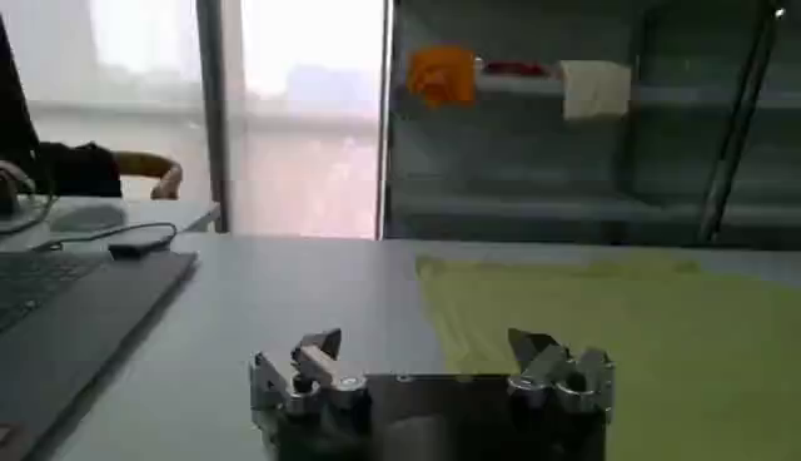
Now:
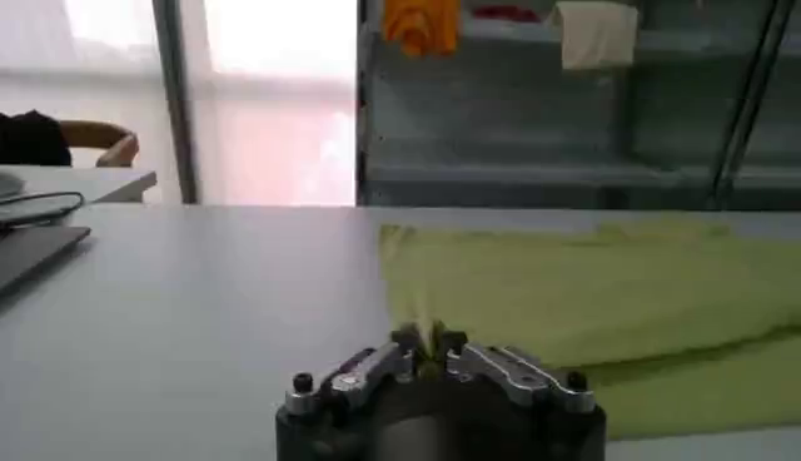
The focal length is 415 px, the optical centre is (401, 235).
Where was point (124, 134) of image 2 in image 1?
[170, 165]
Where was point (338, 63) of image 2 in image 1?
[363, 104]
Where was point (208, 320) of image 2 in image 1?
[307, 324]
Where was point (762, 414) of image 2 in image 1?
[689, 391]
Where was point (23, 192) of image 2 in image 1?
[127, 222]
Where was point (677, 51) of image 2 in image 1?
[668, 103]
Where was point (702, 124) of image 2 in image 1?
[692, 167]
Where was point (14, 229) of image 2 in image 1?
[146, 255]
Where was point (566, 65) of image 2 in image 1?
[568, 116]
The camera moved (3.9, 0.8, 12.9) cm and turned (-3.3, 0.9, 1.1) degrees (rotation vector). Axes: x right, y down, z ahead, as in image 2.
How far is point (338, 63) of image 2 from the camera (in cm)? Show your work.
In image 1: (363, 104)
Lens distortion: small
Corrected for the turn = (363, 104) rotated by (3.3, -0.9, -1.1) degrees = (353, 78)
Parallax in x = 353 − 338 = 15 px
Pixels from centre = 353 − 401 = -48 px
Depth = (focal length × move right − pixels from centre × move ahead) ÷ parallax = (415 × 3.9 − (-48) × 12.9) ÷ 15 = (1618.5 − (-619.2)) ÷ 15 = 2237.7 ÷ 15 = 149.2 cm
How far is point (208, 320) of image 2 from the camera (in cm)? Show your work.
In image 1: (307, 324)
Lens distortion: small
Corrected for the turn = (307, 324) rotated by (3.3, -0.9, -1.1) degrees = (303, 301)
Parallax in x = 303 − 208 = 95 px
Pixels from centre = 303 − 401 = -98 px
Depth = (focal length × move right − pixels from centre × move ahead) ÷ parallax = (415 × 3.9 − (-98) × 12.9) ÷ 95 = (1618.5 − (-1264.2)) ÷ 95 = 2882.7 ÷ 95 = 30.3 cm
